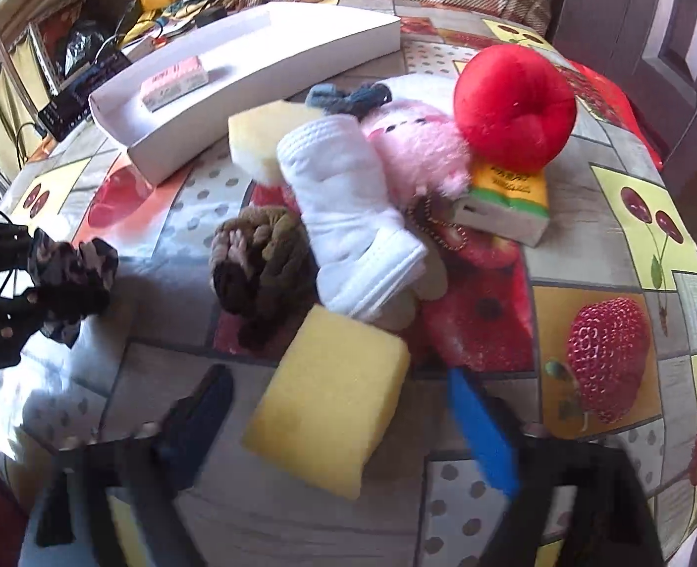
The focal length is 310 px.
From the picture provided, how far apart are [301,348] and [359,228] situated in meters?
0.052

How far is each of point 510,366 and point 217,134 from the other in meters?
0.242

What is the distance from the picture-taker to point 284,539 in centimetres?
9.2

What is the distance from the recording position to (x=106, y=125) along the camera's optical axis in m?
0.236

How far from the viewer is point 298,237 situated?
0.437 ft

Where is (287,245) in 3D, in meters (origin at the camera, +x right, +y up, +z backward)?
(-0.027, 0.017, -0.131)

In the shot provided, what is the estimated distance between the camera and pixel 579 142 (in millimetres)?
199

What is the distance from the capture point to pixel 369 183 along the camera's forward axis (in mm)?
124

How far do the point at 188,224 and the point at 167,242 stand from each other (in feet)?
0.057

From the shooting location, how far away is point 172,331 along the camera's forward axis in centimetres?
13.8

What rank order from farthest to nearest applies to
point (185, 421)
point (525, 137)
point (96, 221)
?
point (96, 221) → point (525, 137) → point (185, 421)

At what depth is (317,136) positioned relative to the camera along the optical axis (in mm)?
117

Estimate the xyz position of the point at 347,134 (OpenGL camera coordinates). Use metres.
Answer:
(0.000, 0.063, -0.119)

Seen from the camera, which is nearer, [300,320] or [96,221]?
[300,320]

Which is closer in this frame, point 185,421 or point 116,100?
point 185,421

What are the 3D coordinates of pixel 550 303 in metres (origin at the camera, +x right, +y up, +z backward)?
(0.107, -0.011, -0.137)

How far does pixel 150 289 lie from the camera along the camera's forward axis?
149 mm

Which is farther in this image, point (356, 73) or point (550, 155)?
point (356, 73)

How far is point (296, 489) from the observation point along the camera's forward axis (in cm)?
10.4

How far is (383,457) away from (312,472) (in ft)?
0.128

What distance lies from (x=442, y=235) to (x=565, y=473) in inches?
5.11

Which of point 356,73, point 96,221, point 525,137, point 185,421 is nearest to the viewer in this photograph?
point 185,421

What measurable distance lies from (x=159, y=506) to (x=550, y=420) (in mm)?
152
